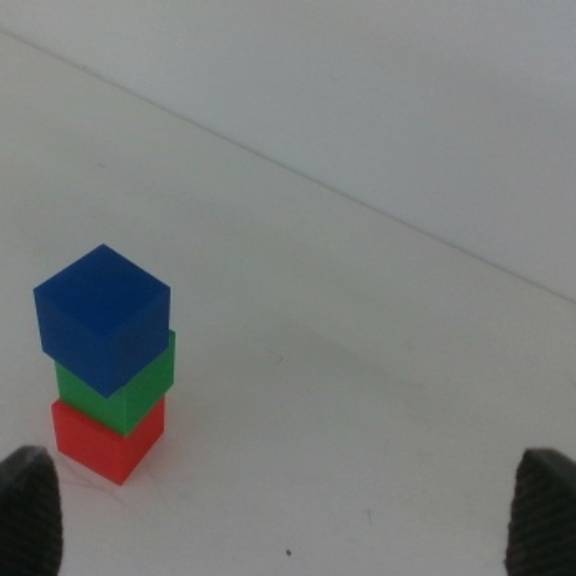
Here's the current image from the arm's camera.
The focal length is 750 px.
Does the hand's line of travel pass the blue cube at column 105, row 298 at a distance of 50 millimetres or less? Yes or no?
No.
